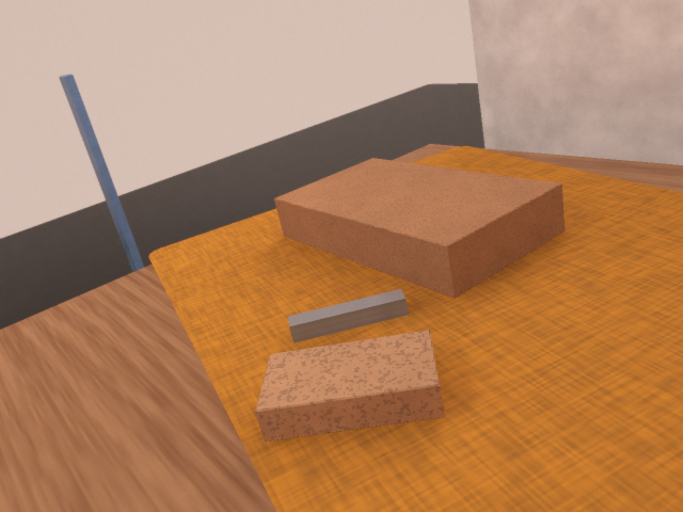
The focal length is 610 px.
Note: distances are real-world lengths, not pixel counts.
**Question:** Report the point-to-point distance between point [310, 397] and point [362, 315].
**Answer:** Approx. 11.1 cm.

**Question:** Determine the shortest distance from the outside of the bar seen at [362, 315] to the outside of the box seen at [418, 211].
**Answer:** Approx. 2.7 cm.

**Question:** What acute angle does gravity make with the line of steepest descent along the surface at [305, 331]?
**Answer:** Approx. 0 degrees.

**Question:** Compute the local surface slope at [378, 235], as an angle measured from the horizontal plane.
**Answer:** Approx. 90 degrees.

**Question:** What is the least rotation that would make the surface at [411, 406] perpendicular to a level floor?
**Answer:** Approx. 0 degrees.

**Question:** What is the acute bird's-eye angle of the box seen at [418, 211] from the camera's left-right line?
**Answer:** Approx. 53 degrees.

